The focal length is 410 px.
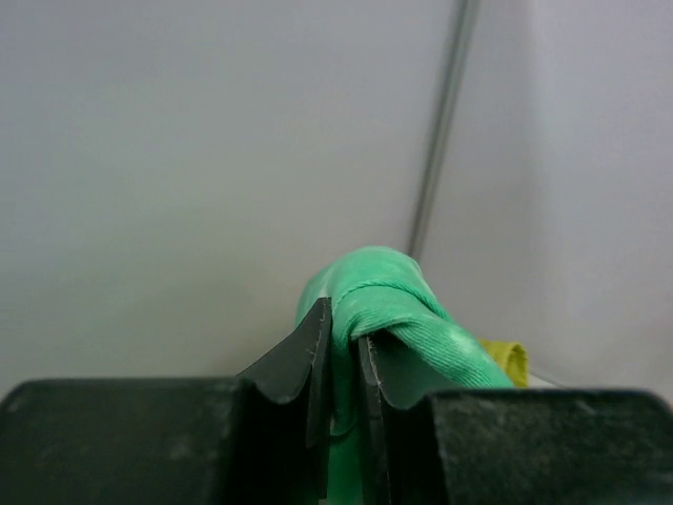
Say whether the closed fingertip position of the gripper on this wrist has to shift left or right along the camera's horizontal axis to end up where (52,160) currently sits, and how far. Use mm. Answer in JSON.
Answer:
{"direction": "left", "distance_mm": 182}

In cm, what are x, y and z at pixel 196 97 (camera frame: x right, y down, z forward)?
(-11.5, -12.3, 32.2)

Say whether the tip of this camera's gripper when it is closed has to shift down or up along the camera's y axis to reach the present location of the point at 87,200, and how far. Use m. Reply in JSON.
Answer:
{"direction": "up", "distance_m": 0.056}

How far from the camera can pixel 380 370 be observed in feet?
0.26

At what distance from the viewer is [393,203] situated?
733 mm

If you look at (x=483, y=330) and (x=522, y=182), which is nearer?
(x=522, y=182)

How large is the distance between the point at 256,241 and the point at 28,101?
24.9cm

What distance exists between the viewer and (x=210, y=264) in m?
0.41

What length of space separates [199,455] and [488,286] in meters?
0.88

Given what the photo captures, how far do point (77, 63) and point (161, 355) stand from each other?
0.26m

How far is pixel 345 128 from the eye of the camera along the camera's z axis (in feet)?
1.71

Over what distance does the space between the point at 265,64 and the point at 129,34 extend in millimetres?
128

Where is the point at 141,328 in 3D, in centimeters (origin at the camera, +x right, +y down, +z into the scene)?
(-18.0, 6.8, 36.6)

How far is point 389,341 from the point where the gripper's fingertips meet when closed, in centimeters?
5.2

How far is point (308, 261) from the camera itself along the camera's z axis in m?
0.57

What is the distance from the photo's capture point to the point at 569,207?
714 millimetres

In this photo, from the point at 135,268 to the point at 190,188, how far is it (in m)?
0.08

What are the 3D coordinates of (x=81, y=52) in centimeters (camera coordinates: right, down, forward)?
(-15.7, -12.1, 24.5)

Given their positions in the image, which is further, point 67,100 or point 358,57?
point 358,57

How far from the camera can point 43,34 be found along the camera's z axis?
22.7 centimetres

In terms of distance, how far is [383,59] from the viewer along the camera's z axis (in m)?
0.53

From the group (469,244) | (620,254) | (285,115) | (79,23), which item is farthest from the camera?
(469,244)

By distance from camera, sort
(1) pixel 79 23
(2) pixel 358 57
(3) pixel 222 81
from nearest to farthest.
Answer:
(1) pixel 79 23 → (3) pixel 222 81 → (2) pixel 358 57

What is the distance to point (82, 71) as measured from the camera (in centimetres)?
24.9

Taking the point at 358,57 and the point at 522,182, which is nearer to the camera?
the point at 358,57

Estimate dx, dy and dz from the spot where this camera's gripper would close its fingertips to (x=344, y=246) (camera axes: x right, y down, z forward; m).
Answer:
(0.003, -0.029, 0.490)

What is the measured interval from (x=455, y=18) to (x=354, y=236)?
39.4 centimetres
